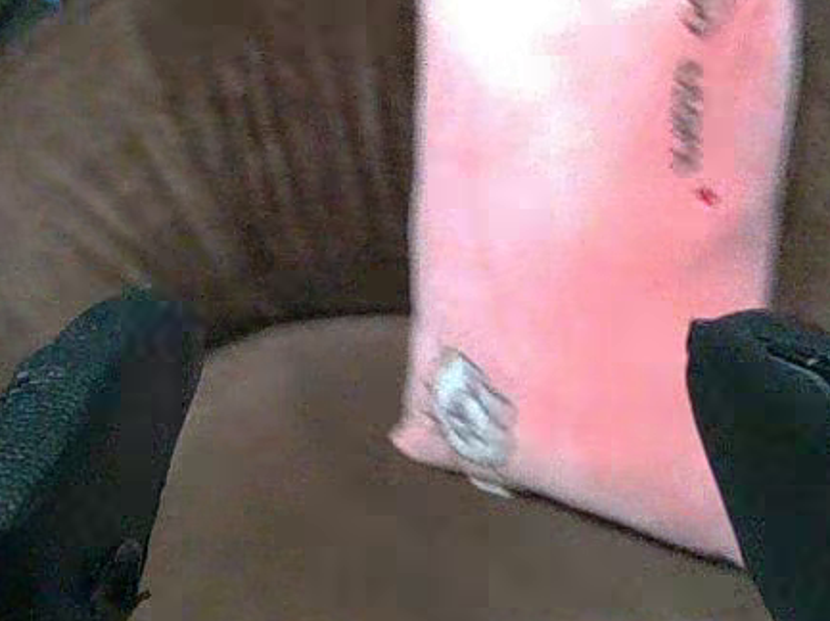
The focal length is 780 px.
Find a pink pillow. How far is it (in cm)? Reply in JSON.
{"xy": [606, 83], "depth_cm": 46.4}
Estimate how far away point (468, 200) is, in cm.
53.7
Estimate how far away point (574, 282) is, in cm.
48.7
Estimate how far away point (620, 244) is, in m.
0.467
